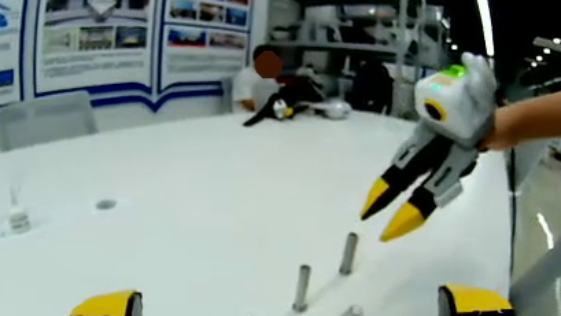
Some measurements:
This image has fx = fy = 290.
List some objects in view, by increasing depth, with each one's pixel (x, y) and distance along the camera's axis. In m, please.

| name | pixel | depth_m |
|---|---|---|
| metal cylindrical pin | [299, 304] | 0.278 |
| metal cylindrical pin | [346, 265] | 0.342 |

